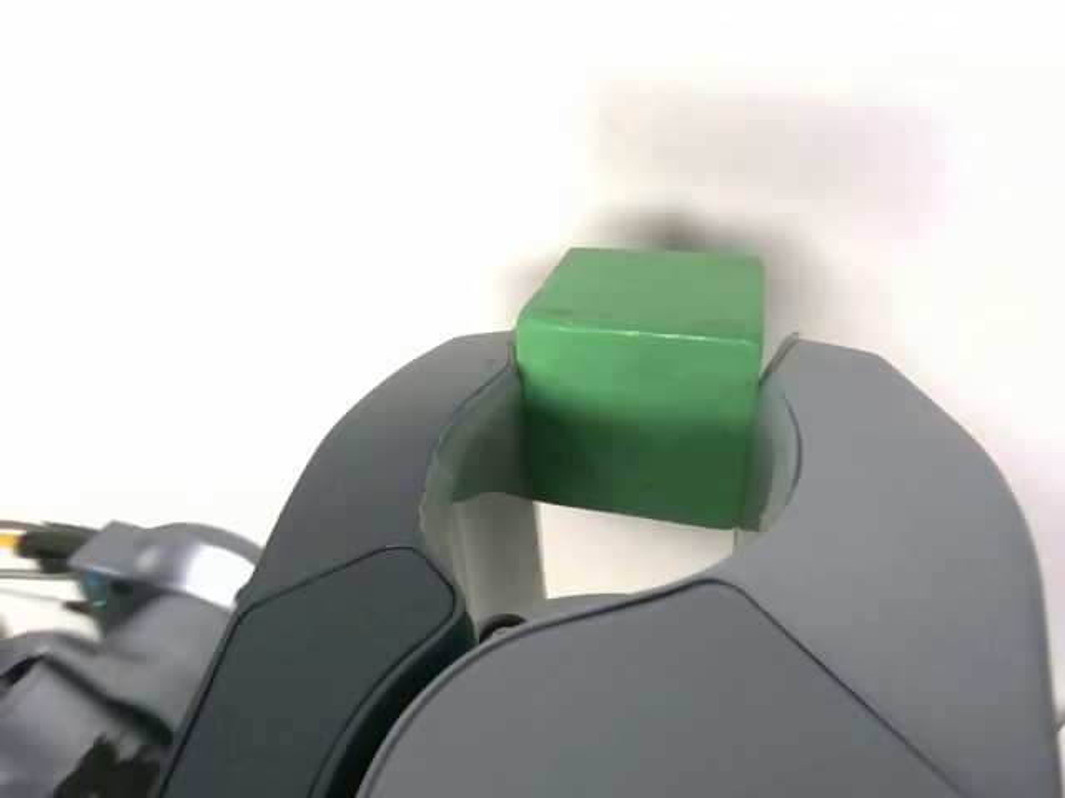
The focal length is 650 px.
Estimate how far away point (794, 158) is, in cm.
19.0
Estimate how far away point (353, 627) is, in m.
0.066
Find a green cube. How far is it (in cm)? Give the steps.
Pixel: (638, 341)
Edges: (523, 376), (755, 393)
Apparent size = √((755 − 523)² + (393 − 376)²) = 233 px
Physical size ≈ 3.6 cm
Distance = focal length × physical size / apparent size = 650 × 3.6 / 233 = 10.0 cm
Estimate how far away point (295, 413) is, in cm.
27.3
